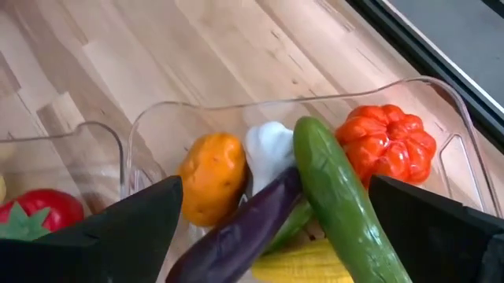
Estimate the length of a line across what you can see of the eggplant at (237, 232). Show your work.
Physical size ≈ 3.7 cm
Edge pixels: (226, 219), (257, 256)
Apparent size = √((257 - 226)² + (256 - 219)²) = 48 px
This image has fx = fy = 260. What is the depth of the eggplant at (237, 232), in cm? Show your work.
Distance = focal length × physical size / apparent size = 260 × 3.7 / 48 = 20.0 cm
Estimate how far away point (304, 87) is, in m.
0.31
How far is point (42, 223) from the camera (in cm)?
22.1
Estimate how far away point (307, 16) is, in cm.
33.6
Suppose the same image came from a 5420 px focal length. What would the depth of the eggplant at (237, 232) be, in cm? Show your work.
Distance = focal length × physical size / apparent size = 5420 × 3.7 / 48 = 417.8 cm
